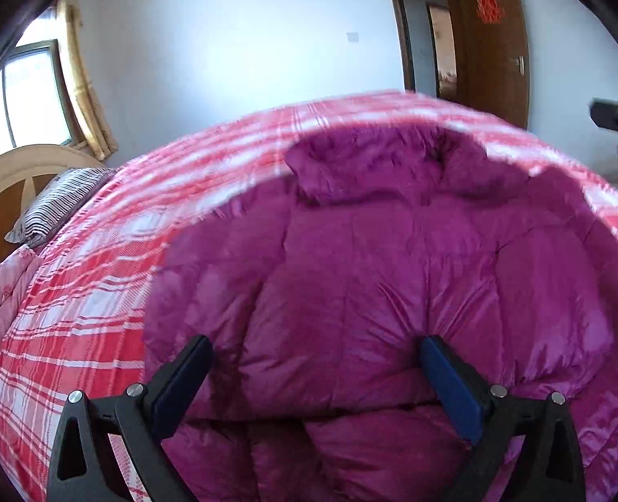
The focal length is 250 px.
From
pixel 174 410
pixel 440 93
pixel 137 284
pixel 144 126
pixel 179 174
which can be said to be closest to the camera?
pixel 174 410

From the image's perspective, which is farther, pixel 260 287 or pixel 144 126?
pixel 144 126

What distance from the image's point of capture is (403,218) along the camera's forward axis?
0.605 ft

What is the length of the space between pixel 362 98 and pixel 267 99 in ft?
3.936

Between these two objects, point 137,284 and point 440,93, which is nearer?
point 137,284

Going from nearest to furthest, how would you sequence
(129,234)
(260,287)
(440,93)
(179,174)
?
1. (260,287)
2. (129,234)
3. (179,174)
4. (440,93)

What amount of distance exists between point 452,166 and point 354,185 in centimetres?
12.0

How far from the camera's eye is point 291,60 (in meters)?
1.584

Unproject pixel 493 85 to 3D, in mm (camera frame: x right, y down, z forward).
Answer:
(1666, -1565, 1434)

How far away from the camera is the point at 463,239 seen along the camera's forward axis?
156 mm

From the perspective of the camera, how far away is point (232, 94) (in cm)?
168.1

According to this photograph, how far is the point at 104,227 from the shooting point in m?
0.385

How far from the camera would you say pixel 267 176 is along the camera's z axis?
0.351 metres

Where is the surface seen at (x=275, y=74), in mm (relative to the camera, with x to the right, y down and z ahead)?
(-279, -1428, 1641)

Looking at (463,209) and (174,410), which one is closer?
(174,410)

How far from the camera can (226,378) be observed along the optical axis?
10.8 cm

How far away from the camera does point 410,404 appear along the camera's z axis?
92mm

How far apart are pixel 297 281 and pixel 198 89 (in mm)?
2174

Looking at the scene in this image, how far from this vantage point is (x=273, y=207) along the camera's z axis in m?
0.227

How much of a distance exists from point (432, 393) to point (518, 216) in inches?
6.94

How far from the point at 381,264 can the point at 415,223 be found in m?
0.059

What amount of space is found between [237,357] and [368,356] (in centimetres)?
6.4

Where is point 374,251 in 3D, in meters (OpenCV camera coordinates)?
(0.042, 0.000, 0.156)
